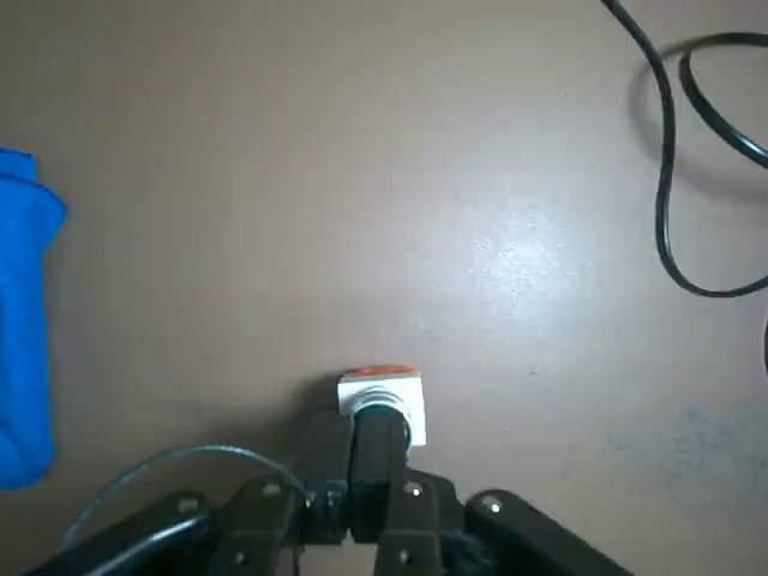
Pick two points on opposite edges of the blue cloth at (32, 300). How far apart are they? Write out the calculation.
True span ~ 17.0 cm
Edge pixels: (32, 157), (32, 482)
Apparent span = 482 - 157 = 325 px
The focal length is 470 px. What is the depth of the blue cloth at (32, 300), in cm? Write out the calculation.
Depth = focal length * true span / apparent span = 470 * 17.0 / 325 = 24.6 cm
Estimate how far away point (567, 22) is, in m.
0.238
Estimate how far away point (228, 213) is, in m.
0.246
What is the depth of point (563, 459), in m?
0.246
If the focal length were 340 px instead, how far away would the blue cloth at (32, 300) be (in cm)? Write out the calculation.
Depth = focal length * true span / apparent span = 340 * 17.0 / 325 = 17.8 cm
